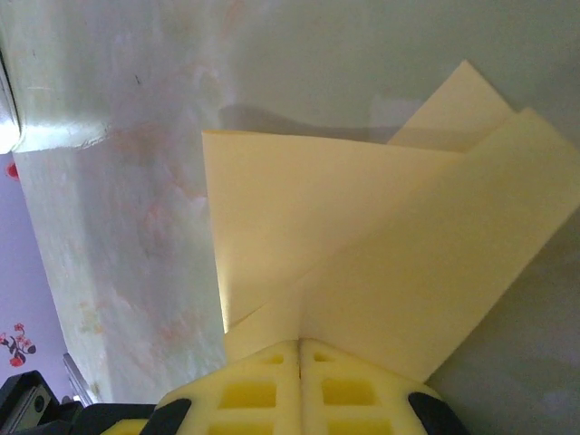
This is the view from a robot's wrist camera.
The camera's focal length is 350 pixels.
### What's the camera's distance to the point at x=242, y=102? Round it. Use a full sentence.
The distance from the camera to the point at x=242, y=102 is 9 centimeters.

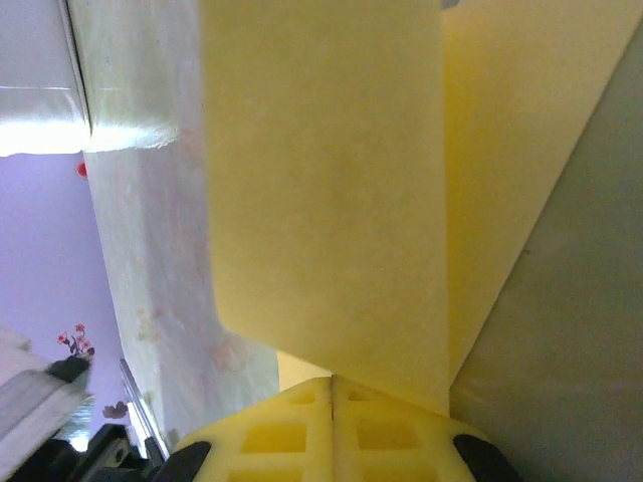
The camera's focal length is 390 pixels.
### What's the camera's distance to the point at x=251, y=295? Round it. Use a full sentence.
The distance from the camera to the point at x=251, y=295 is 12 centimeters.

